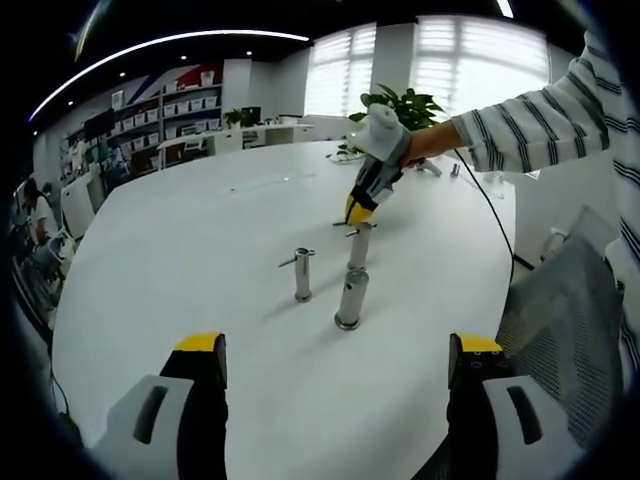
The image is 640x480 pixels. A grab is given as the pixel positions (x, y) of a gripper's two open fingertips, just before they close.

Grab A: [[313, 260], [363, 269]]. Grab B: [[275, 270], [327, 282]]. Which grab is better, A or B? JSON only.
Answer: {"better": "B", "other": "slips"}

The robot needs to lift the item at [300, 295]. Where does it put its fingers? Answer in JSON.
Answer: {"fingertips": [[291, 265], [313, 287]]}

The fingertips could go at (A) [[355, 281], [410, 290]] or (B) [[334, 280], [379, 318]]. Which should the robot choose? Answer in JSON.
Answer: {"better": "B", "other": "misses"}

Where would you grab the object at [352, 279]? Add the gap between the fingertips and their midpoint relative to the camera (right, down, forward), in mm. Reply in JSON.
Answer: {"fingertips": [[327, 302], [375, 299]], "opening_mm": 44, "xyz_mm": [16, 52, 185]}

